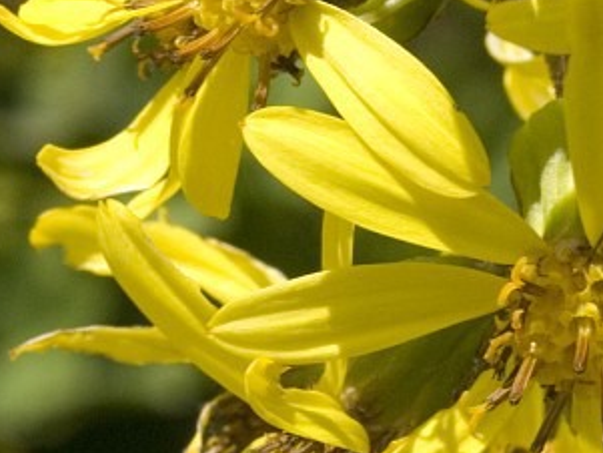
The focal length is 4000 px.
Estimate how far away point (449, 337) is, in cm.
23.5
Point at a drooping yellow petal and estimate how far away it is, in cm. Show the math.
Pixel: (381, 189)
Opposite edges: (245, 127), (531, 251)
Apparent size = √((531 − 245)² + (251 − 127)²) = 312 px
Real size ≈ 1.8 cm
Distance = focal length × real size ÷ apparent size = 4000 × 1.8 ÷ 312 = 23.1 cm
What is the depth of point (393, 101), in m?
0.229
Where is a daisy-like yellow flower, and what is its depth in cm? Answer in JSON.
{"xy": [519, 271], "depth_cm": 23.4}
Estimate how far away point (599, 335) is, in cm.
23.2
